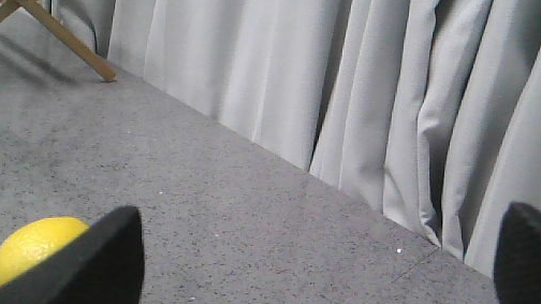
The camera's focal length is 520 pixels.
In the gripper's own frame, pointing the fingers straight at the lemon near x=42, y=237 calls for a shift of 18.4 cm to the left and 13.5 cm down.
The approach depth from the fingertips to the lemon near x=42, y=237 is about 19.5 cm.
